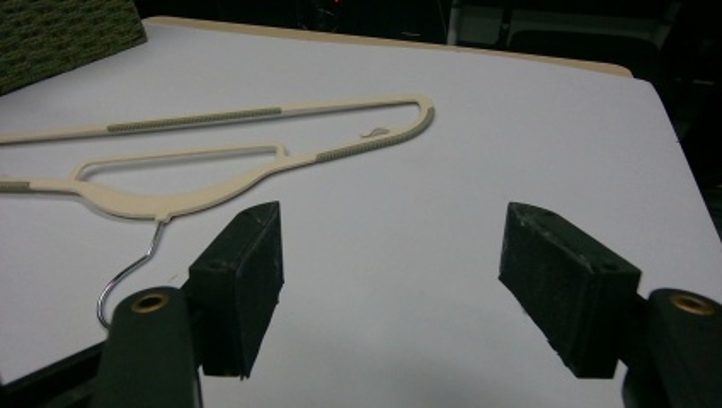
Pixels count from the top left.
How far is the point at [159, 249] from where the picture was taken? I'd say 21.7 cm.
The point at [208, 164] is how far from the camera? The point at [208, 164] sits about 28.3 cm away.
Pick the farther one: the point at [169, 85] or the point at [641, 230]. The point at [169, 85] is the farther one.
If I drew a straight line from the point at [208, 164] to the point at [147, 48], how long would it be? Close to 32.4 cm.
